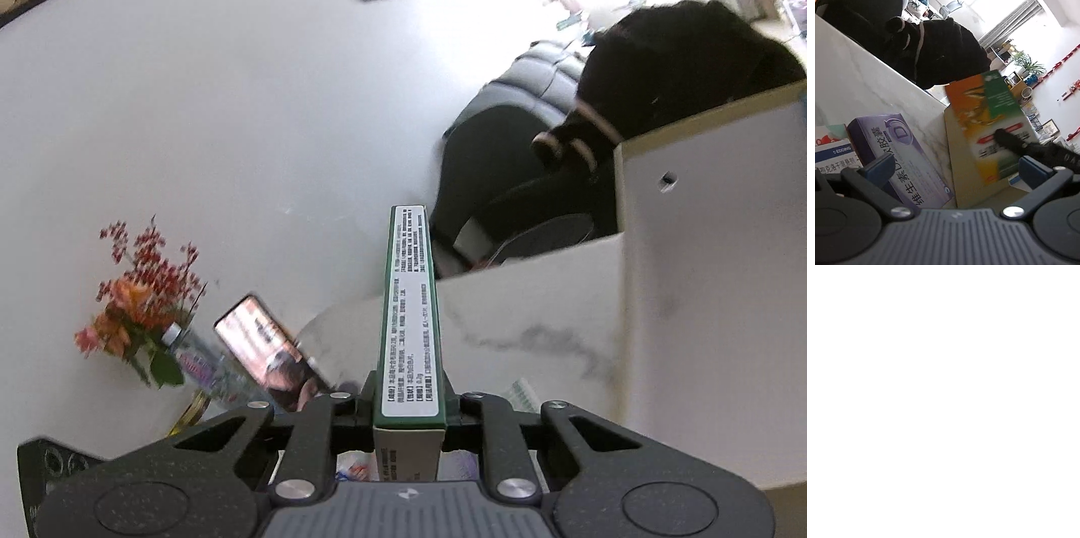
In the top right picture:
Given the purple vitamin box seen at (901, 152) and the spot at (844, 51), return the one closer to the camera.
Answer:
The purple vitamin box seen at (901, 152) is closer.
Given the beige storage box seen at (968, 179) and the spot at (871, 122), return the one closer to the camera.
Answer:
The spot at (871, 122) is closer.
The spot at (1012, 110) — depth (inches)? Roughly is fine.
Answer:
The depth is 8 in.
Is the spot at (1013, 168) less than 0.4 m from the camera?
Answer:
yes
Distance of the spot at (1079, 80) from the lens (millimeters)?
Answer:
The depth is 2380 mm.
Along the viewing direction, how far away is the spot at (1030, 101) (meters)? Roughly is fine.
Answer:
Roughly 3.03 m.
